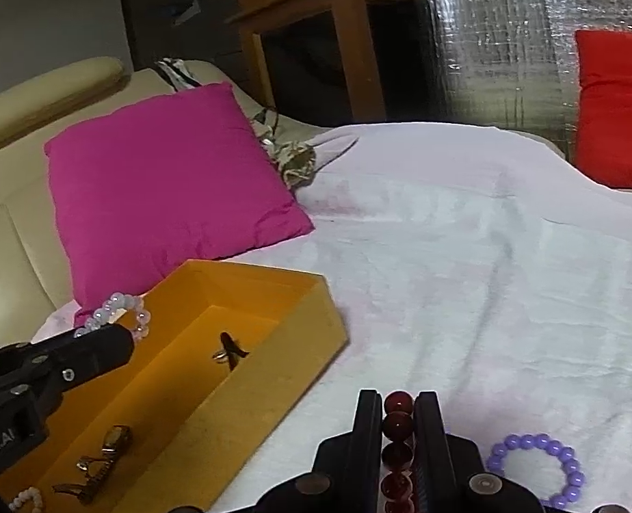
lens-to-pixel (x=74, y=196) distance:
58.6 centimetres
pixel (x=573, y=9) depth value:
69.1 centimetres
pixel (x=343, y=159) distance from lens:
72.3 centimetres
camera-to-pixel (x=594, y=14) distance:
66.4 centimetres
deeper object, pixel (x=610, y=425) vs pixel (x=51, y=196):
Pixel (x=51, y=196)
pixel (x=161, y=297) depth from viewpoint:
42.1 centimetres
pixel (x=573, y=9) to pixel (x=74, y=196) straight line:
104.2 centimetres
